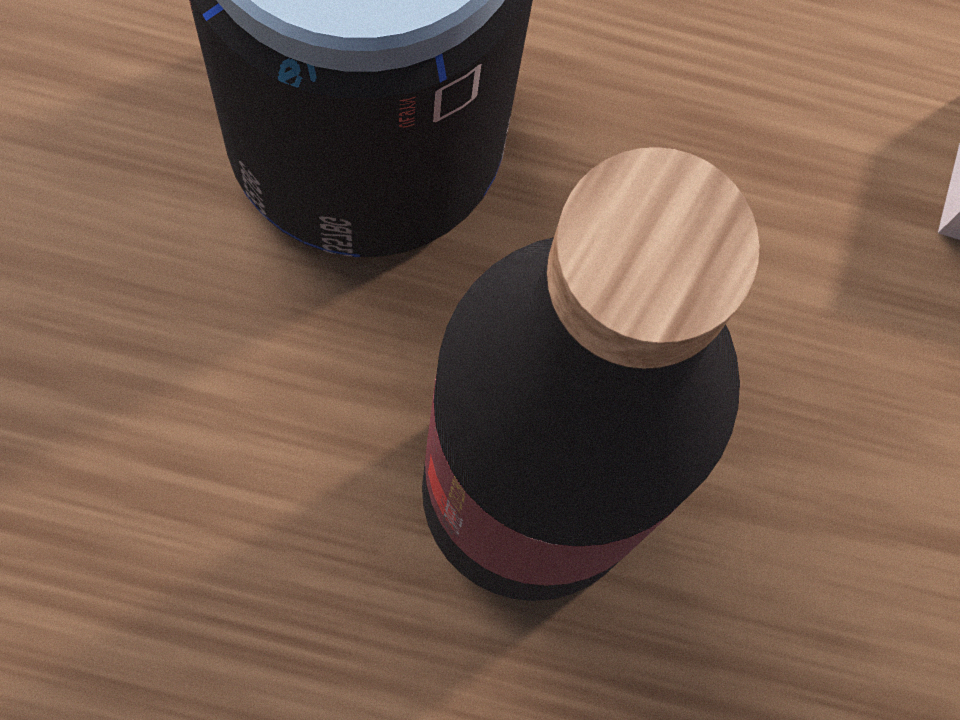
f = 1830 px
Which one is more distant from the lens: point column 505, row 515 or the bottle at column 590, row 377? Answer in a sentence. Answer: That's point column 505, row 515.
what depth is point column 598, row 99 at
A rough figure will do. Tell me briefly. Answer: Somewhere near 52 cm.
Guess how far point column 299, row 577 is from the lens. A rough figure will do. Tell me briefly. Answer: 49 cm or so.
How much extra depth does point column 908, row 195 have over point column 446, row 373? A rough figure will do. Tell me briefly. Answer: Estimated 17 cm.
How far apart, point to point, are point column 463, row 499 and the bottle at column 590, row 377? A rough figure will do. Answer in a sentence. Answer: They're about 10 cm apart.
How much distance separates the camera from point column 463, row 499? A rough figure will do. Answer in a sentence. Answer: I'd estimate 39 cm.
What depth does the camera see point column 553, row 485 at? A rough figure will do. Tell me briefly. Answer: Approximately 34 cm.
